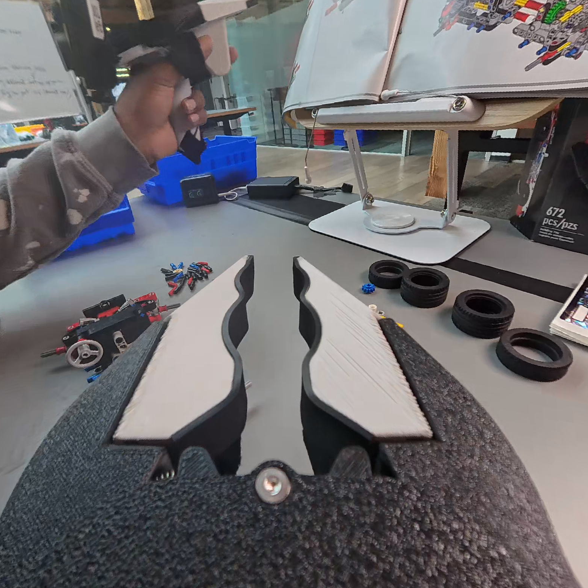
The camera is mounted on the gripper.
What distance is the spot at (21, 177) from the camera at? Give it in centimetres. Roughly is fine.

Approximately 28cm

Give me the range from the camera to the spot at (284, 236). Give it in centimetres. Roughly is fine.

Approximately 48cm

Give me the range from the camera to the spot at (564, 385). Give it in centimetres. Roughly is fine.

Approximately 22cm

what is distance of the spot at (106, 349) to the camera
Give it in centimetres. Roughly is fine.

Approximately 25cm

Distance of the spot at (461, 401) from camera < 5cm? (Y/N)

N

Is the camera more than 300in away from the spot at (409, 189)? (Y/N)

N

